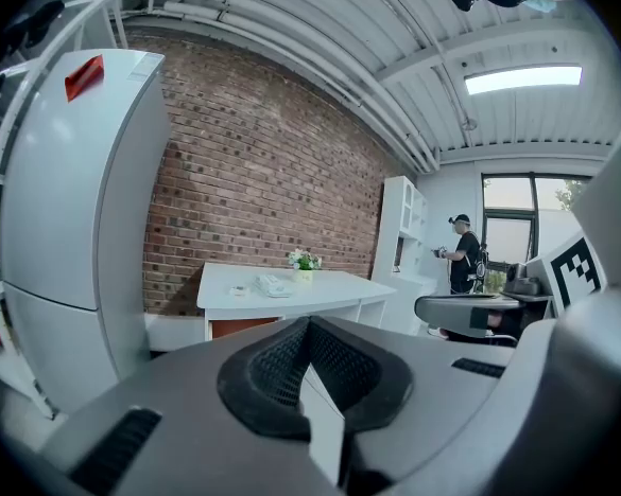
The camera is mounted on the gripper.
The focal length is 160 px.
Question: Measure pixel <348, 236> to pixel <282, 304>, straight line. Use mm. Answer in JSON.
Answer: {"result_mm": 1216}

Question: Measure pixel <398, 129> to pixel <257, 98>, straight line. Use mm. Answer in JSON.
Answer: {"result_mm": 1668}

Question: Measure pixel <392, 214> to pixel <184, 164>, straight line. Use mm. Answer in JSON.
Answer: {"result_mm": 1978}

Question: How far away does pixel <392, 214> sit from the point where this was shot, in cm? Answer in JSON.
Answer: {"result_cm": 173}

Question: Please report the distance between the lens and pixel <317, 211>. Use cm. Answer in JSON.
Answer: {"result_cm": 136}

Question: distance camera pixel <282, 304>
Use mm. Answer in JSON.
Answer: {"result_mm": 573}

